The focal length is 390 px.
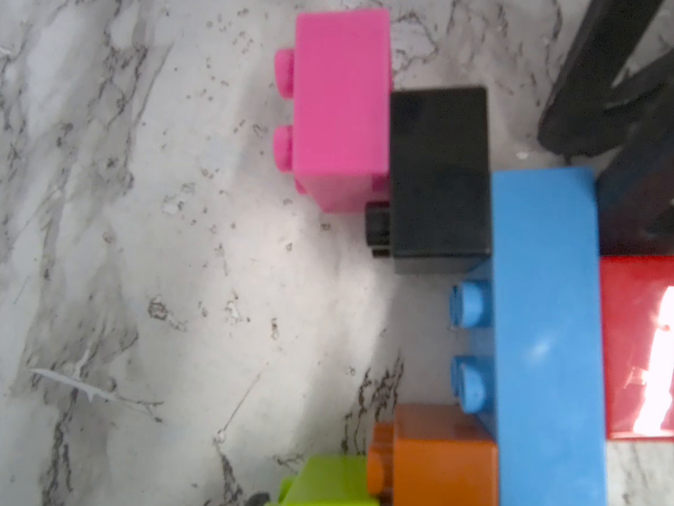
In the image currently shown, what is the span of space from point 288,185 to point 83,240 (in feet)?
0.232

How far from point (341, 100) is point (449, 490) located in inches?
3.03

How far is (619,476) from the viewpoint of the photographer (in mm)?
91

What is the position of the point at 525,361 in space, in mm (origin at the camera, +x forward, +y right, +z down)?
(71, 36, 19)

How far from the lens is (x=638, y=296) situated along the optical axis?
2.83 inches

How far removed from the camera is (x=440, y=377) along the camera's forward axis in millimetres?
104

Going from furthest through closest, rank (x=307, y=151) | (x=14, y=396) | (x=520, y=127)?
(x=14, y=396) → (x=520, y=127) → (x=307, y=151)

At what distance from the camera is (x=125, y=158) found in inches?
5.39

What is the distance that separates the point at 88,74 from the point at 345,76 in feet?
0.341

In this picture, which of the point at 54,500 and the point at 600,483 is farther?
the point at 54,500

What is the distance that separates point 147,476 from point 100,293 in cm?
5.5

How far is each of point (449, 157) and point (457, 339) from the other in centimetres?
4.8

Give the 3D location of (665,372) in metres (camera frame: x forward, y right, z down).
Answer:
(0.069, 0.062, 0.021)

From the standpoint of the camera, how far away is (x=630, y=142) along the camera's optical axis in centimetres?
6.3

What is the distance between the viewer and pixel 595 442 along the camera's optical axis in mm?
66

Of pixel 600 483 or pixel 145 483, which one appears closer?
pixel 600 483

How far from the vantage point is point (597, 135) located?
0.317ft

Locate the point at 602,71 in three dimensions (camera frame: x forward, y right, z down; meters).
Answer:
(0.083, 0.057, -0.036)

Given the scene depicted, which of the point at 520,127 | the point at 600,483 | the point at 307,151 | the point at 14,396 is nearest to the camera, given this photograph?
the point at 600,483

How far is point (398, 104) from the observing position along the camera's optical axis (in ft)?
0.281

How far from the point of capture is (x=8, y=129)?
5.87 inches

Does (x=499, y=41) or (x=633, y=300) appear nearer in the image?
(x=633, y=300)
